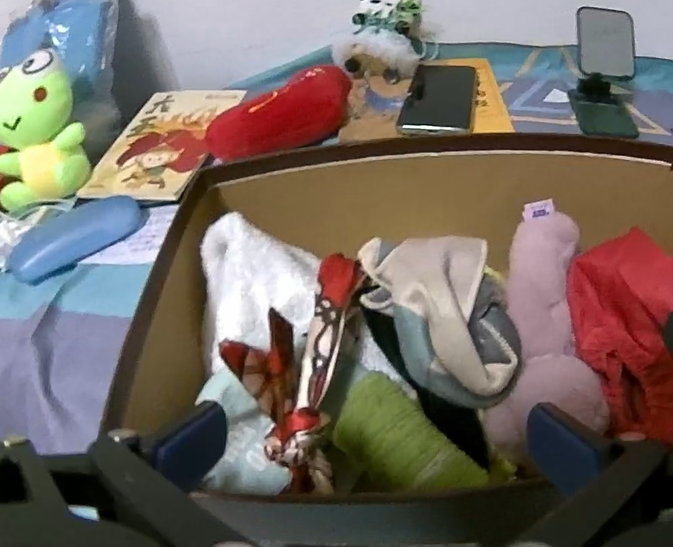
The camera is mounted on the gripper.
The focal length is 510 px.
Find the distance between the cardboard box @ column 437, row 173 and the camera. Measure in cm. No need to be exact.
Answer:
30
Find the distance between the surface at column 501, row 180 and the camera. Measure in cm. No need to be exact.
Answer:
30
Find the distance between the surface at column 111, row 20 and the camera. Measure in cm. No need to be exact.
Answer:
54
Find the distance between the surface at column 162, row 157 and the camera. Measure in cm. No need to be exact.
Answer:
52
